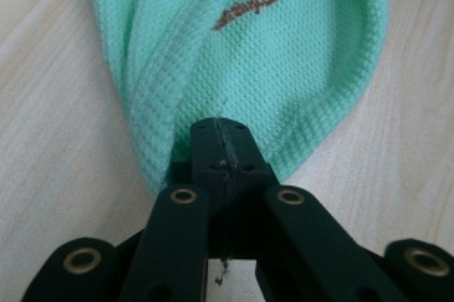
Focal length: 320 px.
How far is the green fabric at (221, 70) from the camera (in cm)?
12.4
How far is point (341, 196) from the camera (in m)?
0.117
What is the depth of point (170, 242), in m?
0.056
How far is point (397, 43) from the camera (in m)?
0.142
